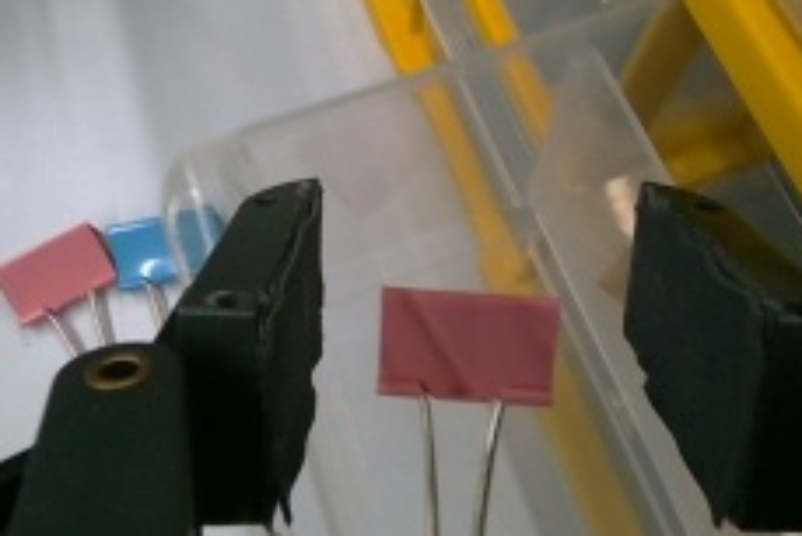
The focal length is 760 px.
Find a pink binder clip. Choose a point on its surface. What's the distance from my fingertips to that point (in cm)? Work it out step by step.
Where the fingertips would meet: pixel (463, 226), depth ≈ 11.2 cm
Pink binder clip: pixel (61, 275), depth ≈ 30.3 cm
Ahead = object depth − fingertip depth = 30.3 − 11.2 = 19.1 cm
Right of the fingertips ≈ -14.5 cm
Down from the fingertips ≈ 3.1 cm
Distance = √(ahead² + right² + down²) = √(19.1² + (-14.5)² + 3.1²) = 24.2 cm
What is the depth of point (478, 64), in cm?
13.3
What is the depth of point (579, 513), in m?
0.28
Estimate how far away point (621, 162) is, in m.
0.14
